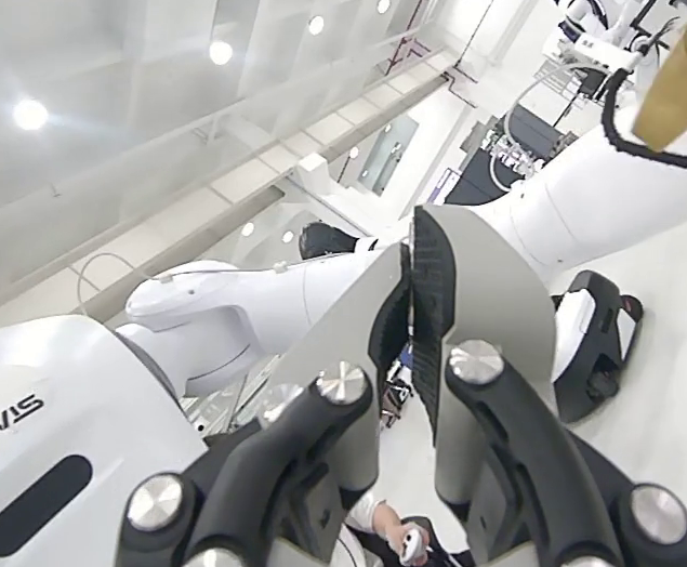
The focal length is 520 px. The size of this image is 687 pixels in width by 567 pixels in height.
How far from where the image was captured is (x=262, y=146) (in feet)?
19.132

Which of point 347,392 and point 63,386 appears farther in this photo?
point 63,386

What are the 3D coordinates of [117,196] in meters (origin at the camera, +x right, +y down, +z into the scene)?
(-2.002, -0.809, 4.749)

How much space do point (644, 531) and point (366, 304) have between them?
0.062 metres

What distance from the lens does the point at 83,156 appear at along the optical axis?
4.211 meters

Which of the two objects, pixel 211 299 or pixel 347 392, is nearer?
pixel 347 392

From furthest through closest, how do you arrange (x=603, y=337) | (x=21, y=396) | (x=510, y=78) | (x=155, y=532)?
(x=510, y=78) → (x=603, y=337) → (x=21, y=396) → (x=155, y=532)

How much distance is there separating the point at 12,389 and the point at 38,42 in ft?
12.567

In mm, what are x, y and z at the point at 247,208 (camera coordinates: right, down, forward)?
(-975, -848, 5652)

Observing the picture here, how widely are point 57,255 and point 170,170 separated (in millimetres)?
1270

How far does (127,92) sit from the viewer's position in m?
4.124

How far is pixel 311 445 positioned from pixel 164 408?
400mm

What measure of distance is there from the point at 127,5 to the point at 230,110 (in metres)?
1.476

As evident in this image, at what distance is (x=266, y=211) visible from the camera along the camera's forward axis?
6068mm

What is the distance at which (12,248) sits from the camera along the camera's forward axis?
165.69 inches

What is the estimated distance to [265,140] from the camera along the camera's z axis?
5.806 metres

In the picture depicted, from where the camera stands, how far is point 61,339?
0.453 metres

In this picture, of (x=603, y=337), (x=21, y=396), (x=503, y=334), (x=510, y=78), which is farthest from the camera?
(x=510, y=78)

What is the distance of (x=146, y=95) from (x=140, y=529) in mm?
4801

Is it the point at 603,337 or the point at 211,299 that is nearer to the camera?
the point at 211,299

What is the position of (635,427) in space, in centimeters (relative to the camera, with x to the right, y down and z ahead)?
(120.0, 58.2, 202.9)

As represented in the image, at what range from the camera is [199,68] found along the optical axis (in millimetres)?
4546

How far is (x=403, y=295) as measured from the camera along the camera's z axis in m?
0.114
